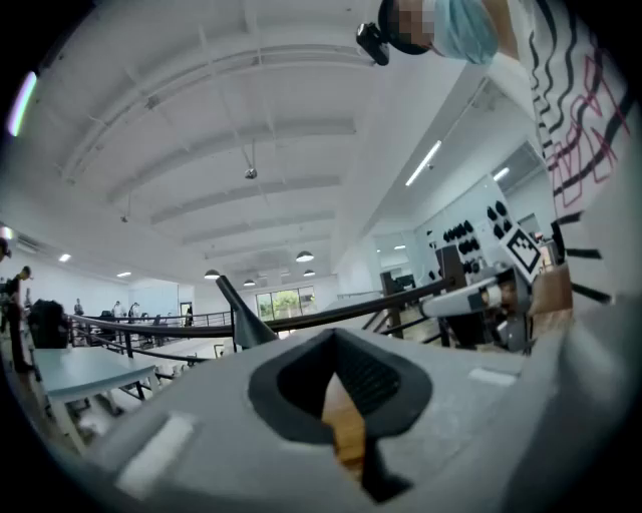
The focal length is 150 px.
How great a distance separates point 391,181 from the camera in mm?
1908

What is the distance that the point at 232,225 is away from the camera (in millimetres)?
4474

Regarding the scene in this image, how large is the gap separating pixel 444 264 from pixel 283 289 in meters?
6.82

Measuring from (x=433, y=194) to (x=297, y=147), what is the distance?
3.33 m

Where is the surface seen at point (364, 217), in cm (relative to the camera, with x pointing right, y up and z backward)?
(78.9, 77.0, -311.7)

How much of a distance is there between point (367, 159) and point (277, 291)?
6.53 m

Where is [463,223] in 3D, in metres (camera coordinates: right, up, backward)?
(2.939, 0.651, -2.577)

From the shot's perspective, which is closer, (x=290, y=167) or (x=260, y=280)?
(x=290, y=167)

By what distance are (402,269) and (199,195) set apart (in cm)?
589.8

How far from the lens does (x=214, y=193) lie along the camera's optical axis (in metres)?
3.17

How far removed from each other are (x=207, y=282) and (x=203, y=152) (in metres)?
5.41

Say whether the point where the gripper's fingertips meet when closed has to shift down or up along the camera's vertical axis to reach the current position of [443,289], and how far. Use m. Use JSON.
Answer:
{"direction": "down", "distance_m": 0.252}

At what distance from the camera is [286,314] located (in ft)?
22.30

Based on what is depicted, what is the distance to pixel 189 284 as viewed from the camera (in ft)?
15.21

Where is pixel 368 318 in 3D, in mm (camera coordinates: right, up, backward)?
(736, -1150, -2537)

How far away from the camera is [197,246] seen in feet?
15.30

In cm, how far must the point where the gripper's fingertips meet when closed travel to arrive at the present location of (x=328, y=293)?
722.4

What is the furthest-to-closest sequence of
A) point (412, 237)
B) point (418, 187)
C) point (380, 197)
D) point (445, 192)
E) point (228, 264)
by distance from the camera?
point (228, 264)
point (412, 237)
point (418, 187)
point (445, 192)
point (380, 197)

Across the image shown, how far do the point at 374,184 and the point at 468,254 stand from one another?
2582mm

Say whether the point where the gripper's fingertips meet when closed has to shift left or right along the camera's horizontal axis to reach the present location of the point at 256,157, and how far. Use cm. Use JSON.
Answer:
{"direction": "left", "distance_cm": 144.1}

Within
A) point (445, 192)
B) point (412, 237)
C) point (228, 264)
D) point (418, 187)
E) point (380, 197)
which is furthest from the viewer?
point (228, 264)

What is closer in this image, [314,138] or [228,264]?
[314,138]

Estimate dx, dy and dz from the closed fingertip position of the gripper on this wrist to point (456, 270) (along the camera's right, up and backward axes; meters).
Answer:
(1.194, -0.096, -1.042)

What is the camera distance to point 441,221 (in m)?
3.18

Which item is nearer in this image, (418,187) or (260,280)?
(418,187)

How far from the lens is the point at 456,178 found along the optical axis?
2405 mm

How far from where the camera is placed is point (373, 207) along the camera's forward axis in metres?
2.63
